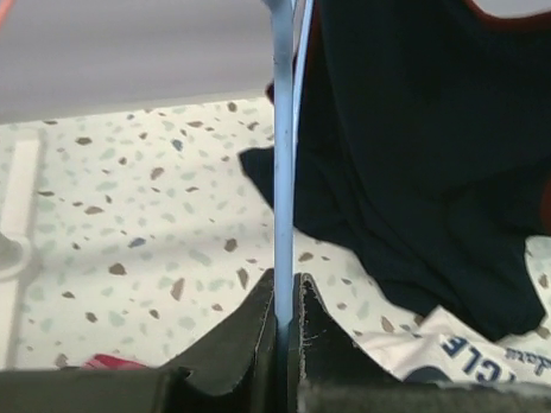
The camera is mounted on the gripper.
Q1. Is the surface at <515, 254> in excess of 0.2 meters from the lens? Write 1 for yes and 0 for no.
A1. 1

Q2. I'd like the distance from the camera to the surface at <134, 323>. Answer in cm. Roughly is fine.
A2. It's about 51 centimeters away.

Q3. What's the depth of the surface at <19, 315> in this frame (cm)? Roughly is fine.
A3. Roughly 51 centimeters from the viewpoint.

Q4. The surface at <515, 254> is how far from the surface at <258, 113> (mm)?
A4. Roughly 398 millimeters.

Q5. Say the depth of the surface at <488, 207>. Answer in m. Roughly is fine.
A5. 0.48 meters or so.

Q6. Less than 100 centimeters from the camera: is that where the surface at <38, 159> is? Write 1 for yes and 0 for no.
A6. 1

